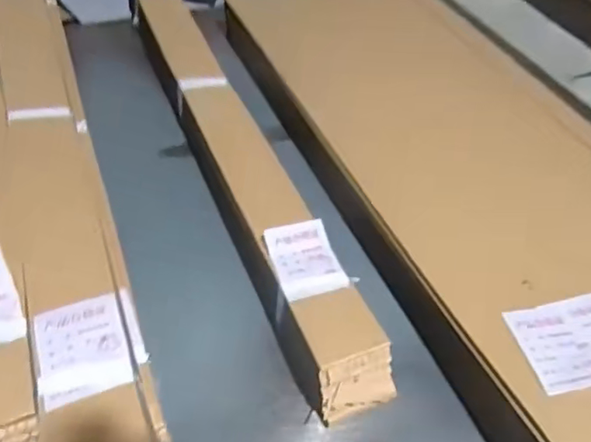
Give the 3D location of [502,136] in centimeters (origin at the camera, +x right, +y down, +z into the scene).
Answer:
(31.6, -12.9, 90.0)

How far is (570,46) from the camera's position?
3.937 feet

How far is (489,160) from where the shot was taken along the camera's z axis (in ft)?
2.944

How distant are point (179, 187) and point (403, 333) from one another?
0.416m

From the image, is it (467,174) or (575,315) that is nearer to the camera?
(575,315)

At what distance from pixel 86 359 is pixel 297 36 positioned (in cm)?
66.2

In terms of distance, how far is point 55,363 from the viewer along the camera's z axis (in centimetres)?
46.7

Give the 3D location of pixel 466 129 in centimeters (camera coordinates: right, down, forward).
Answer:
(26.5, -14.1, 91.1)

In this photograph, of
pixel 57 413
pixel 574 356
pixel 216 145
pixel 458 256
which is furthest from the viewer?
pixel 458 256

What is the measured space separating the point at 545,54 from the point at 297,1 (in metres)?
0.561

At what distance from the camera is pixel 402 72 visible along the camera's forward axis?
0.934 metres

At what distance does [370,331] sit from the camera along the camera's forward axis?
0.599 meters

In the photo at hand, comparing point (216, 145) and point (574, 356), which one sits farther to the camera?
point (216, 145)

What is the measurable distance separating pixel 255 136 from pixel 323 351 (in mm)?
362

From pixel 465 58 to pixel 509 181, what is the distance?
0.738 ft

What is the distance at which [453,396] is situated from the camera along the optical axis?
2.092 ft

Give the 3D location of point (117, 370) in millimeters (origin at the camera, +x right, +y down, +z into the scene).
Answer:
(-149, 125, 464)

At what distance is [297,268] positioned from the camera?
66.1cm

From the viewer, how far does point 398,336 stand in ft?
2.262

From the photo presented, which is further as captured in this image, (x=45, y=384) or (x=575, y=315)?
(x=575, y=315)

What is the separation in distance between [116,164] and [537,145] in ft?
2.094

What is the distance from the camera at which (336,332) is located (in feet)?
1.985

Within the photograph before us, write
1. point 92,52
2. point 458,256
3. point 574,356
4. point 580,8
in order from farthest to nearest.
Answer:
point 580,8
point 92,52
point 458,256
point 574,356
